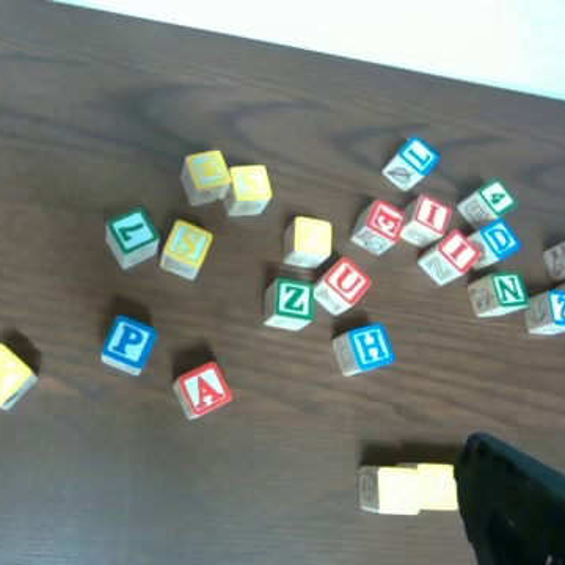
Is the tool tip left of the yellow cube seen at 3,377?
nope

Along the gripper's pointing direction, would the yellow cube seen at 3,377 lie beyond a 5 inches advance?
yep

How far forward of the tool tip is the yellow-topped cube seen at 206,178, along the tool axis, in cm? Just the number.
32.6

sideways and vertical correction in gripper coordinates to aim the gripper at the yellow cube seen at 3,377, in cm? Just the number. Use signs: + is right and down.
[-13.1, 12.7]

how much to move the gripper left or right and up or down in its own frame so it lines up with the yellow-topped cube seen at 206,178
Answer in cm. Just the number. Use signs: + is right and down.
[-0.1, 3.1]

